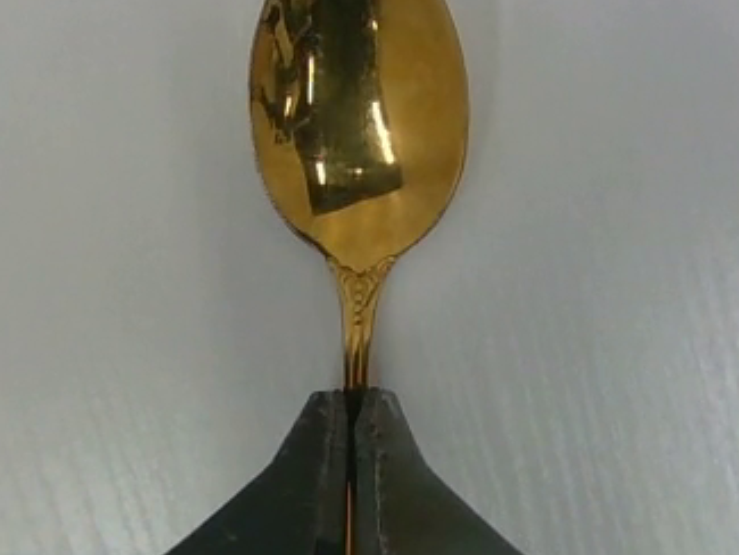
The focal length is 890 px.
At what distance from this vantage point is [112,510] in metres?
0.15

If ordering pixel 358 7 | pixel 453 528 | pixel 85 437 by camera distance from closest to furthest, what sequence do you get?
pixel 453 528 → pixel 358 7 → pixel 85 437

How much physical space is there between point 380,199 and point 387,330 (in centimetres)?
2.5

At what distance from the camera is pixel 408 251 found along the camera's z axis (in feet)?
0.48

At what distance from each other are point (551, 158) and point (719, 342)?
0.04 metres

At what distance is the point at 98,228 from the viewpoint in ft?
0.51

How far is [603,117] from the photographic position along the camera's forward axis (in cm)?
14.3

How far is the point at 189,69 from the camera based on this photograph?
15.1 cm

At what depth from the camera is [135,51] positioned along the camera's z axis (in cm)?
15.2

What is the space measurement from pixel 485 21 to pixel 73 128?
0.238ft

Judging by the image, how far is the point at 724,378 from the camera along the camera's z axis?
14.2 cm

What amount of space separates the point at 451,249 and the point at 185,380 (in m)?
0.05

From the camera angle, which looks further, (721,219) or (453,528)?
(721,219)

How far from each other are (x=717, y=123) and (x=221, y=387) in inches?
3.61

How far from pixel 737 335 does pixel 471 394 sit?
0.04m

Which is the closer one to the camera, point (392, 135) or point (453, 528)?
point (453, 528)

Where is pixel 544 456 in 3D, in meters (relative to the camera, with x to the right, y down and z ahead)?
(0.029, 0.029, 0.146)

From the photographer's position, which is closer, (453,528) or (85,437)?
(453,528)

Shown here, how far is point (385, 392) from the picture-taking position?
0.473 feet

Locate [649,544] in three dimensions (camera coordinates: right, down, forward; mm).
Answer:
(45, 44, 144)

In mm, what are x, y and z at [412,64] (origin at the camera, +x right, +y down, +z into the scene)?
(6, -32, 133)

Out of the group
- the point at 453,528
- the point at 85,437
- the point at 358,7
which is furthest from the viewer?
the point at 85,437

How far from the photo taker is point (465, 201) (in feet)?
0.48
